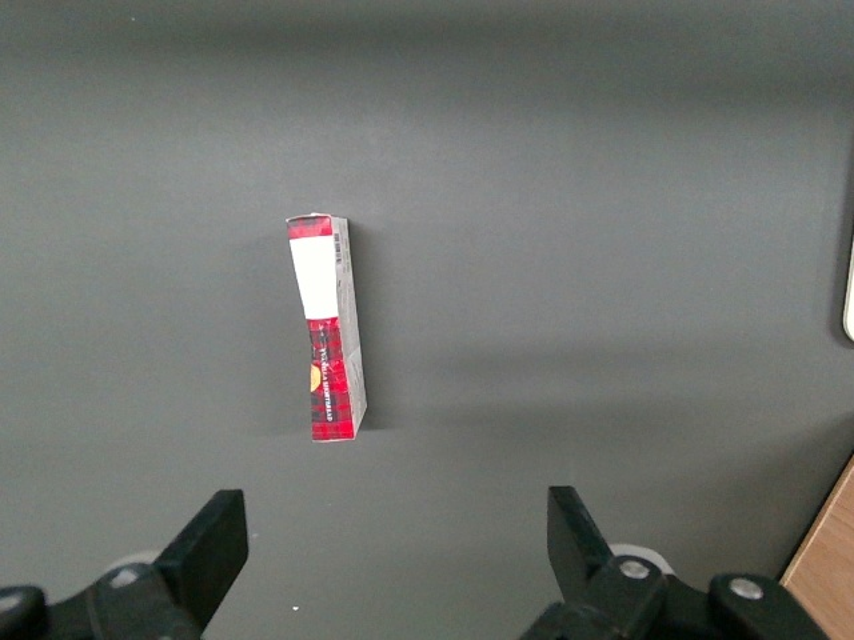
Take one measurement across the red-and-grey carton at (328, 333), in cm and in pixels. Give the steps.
Actual size ≈ 21.2 cm
Opposite edges: (315, 213), (341, 440)
Size in pixels = √((341 - 315)² + (440 - 213)²) = 228 px
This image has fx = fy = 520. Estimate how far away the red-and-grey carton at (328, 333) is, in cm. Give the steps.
Depth = focal length × actual size / size in pixels = 520 × 21.2 / 228 = 48.4 cm
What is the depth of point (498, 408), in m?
0.551
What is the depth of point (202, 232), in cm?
51.1
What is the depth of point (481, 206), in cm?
50.8
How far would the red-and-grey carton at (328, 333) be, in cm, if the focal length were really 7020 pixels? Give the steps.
Depth = focal length × actual size / size in pixels = 7020 × 21.2 / 228 = 652.7 cm
